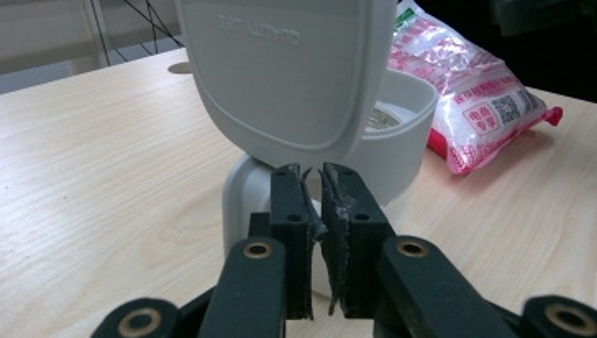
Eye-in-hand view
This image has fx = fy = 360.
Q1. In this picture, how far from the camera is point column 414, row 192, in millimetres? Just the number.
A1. 273

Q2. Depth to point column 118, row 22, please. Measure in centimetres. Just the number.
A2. 158.9

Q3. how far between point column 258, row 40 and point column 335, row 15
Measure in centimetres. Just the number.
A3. 2.9

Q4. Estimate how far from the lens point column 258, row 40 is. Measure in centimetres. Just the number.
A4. 10.7

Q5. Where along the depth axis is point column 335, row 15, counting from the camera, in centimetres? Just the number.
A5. 8.7

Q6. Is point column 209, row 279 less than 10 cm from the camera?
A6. No.

